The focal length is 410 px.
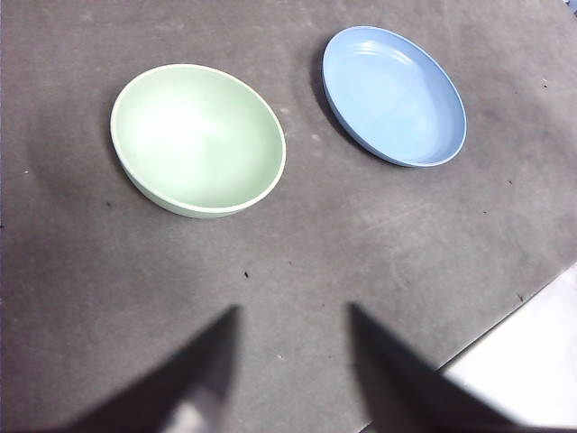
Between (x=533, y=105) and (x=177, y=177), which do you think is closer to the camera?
(x=177, y=177)

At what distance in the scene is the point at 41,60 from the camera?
35.5 cm

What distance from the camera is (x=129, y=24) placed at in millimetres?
407

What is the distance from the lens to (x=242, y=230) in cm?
36.4

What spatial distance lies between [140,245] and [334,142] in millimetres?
233

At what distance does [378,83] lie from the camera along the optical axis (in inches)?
20.15

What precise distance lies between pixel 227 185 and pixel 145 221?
74mm

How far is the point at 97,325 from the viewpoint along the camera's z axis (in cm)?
29.1

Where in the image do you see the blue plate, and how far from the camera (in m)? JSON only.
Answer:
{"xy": [394, 96], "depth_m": 0.515}

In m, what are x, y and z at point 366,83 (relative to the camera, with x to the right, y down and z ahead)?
(0.087, -0.164, 0.503)

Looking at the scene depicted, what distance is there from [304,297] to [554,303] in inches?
12.71

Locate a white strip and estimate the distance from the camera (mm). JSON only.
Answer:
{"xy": [531, 362], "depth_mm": 433}

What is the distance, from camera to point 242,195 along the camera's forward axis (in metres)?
0.338

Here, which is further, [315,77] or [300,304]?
[315,77]

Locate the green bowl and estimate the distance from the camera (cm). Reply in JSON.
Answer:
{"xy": [198, 138], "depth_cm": 37.4}

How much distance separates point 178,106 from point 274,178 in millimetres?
112

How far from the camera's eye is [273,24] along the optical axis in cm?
48.8

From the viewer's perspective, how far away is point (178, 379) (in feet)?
0.267

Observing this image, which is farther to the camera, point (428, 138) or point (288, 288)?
point (428, 138)

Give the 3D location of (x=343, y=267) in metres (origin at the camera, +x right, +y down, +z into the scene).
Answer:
(0.046, 0.048, 0.389)
